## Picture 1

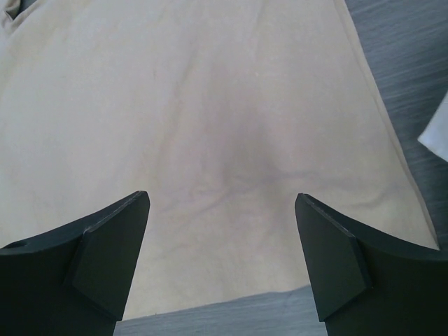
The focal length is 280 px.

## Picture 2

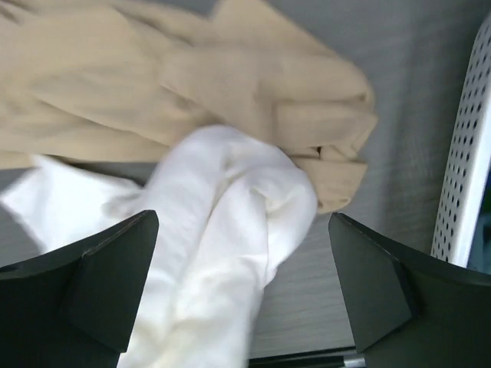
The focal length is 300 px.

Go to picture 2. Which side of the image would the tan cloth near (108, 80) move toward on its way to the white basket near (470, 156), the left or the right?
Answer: right
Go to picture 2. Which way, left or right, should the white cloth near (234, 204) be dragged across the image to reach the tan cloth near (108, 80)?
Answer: left
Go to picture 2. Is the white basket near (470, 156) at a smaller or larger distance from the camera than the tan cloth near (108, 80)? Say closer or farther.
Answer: closer
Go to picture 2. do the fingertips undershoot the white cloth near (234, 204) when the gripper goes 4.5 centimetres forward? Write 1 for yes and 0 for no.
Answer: 1
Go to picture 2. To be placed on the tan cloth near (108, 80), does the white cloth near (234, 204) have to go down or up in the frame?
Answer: up
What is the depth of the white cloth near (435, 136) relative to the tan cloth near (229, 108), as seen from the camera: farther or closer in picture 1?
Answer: closer
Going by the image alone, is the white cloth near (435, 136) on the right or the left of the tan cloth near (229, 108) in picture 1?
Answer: right
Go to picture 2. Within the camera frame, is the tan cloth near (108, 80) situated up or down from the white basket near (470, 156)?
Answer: up
